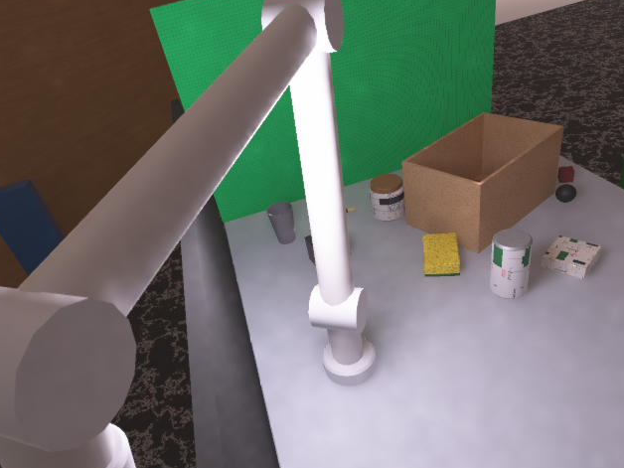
Query: Which one is more in the foreground, the box at (x=571, y=256) or the ball at (x=565, y=193)?
Result: the box
Query: Please determine how far apart the can at (x=510, y=262) and the cup at (x=282, y=222) are.
Result: 52.2 centimetres
Query: Range to the cup at (x=282, y=222)?
Result: 114.6 centimetres
Query: How big is the depth gap between point (x=522, y=144) and the can at (x=510, y=262)?
Result: 31.0 centimetres
Query: Along the viewing direction, how far away is point (x=444, y=168)?
Result: 117.8 centimetres
